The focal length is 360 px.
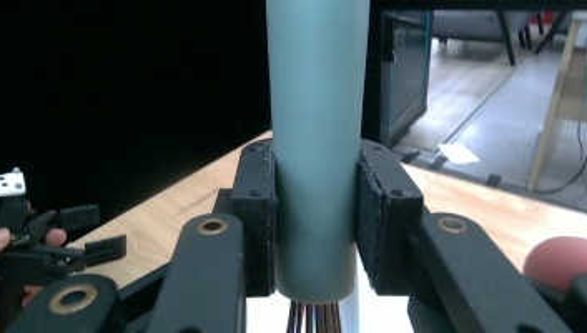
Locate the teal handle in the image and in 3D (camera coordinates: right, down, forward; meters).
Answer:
(315,117), at (0.005, -0.011, 0.083)

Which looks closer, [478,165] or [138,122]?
[138,122]

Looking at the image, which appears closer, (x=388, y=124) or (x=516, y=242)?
(x=516, y=242)

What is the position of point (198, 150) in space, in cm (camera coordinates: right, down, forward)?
(-37.8, -6.3, 143.9)

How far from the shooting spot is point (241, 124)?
157.2cm

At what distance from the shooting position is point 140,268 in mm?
431

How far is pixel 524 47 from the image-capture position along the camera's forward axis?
10.619ft

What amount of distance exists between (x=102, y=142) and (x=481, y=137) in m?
1.826

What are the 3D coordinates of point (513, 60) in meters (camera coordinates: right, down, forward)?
(1.777, -0.856, 2.898)

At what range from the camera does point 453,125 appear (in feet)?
6.923

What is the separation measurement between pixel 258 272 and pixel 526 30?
3.906 m

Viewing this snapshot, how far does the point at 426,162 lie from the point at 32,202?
64.03 inches

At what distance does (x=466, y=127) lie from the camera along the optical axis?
81.83 inches

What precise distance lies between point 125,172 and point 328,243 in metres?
1.286

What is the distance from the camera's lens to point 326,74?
0.080 meters

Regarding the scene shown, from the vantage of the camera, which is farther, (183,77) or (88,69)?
(183,77)

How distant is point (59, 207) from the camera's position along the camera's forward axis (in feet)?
3.630

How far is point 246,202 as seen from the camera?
0.242 feet
